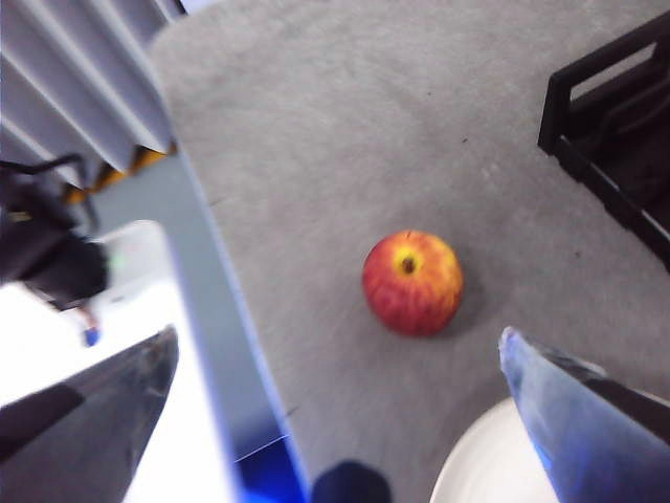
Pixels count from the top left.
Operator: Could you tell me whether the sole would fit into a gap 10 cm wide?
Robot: Sole not visible.
